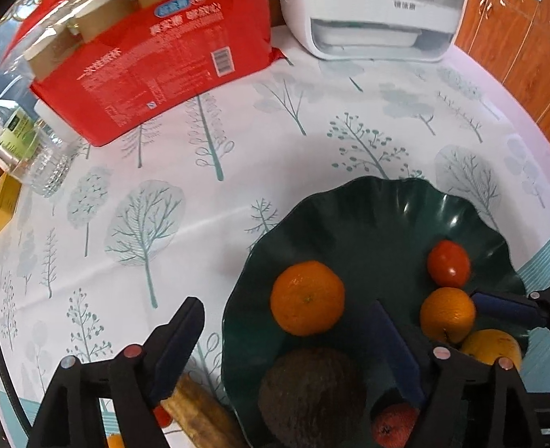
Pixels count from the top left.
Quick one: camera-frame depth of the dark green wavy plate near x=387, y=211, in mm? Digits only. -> 173
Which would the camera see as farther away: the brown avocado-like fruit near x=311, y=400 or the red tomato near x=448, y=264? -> red tomato
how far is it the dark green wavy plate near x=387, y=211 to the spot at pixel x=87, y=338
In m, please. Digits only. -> 0.295
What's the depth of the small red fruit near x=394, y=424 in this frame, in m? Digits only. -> 0.102
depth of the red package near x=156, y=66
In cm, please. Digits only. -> 21.0
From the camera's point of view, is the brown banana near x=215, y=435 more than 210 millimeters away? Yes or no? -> no
